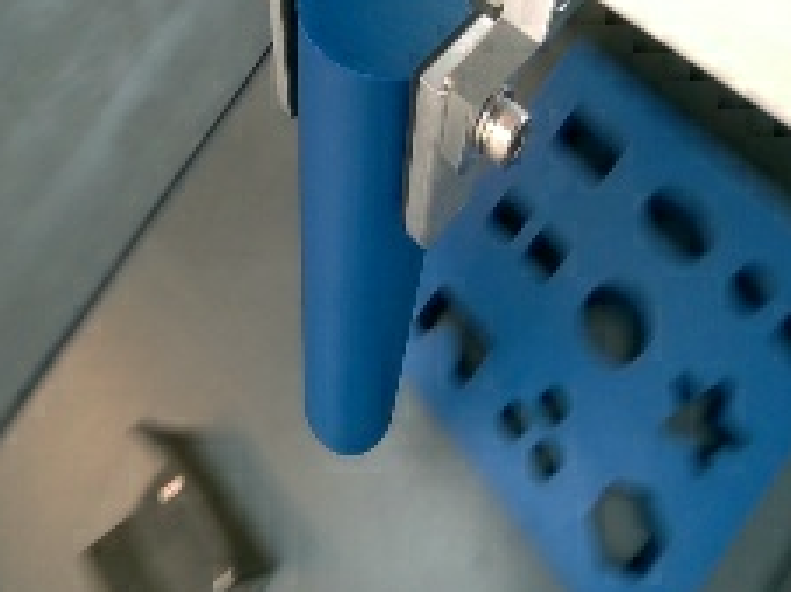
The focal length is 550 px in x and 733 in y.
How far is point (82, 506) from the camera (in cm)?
49.5
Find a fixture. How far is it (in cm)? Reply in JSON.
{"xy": [176, 555], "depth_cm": 45.3}
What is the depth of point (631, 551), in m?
0.370
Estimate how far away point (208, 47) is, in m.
0.531
